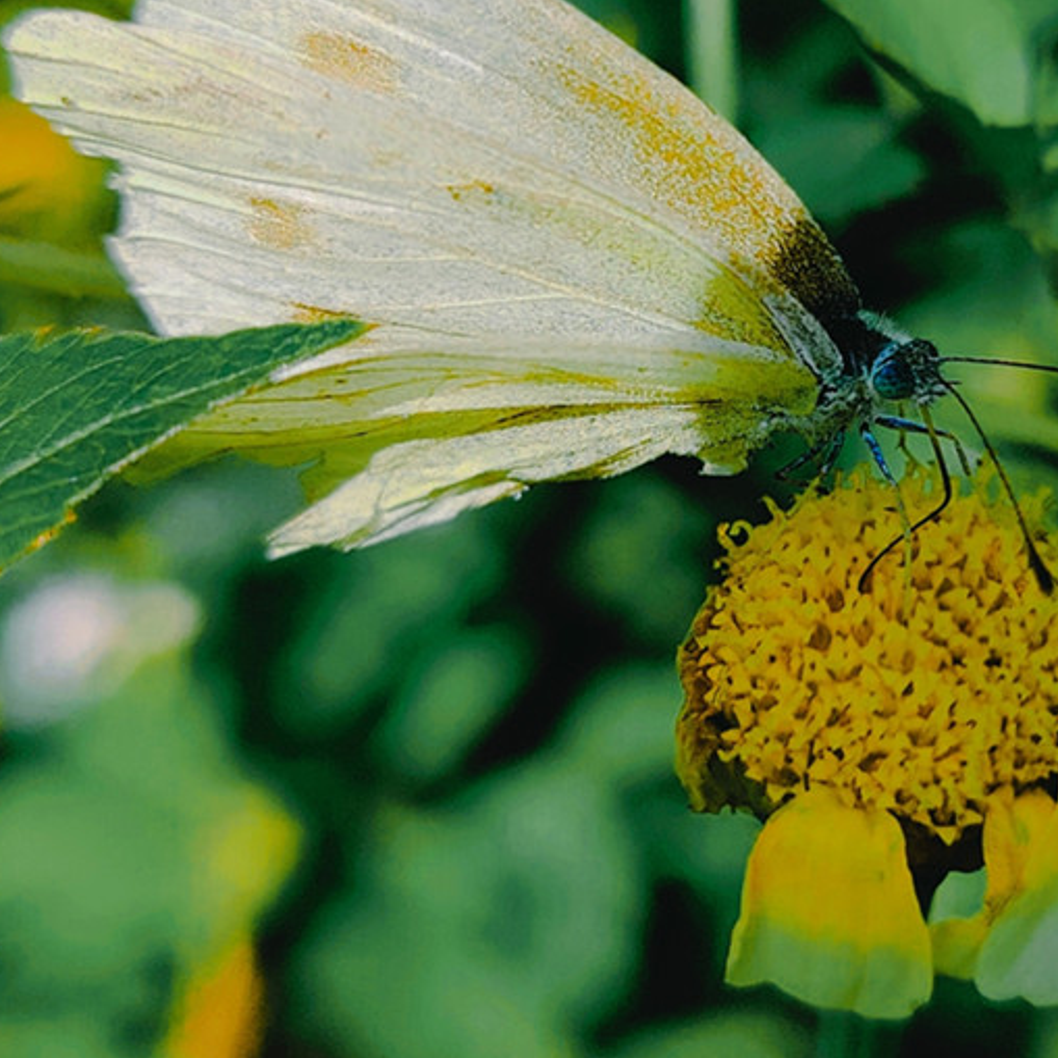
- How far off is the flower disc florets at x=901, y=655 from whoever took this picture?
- 6.9 cm.
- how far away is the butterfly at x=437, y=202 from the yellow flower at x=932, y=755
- 2.6 cm.
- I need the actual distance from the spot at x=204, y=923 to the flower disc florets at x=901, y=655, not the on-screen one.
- 3.3 cm.
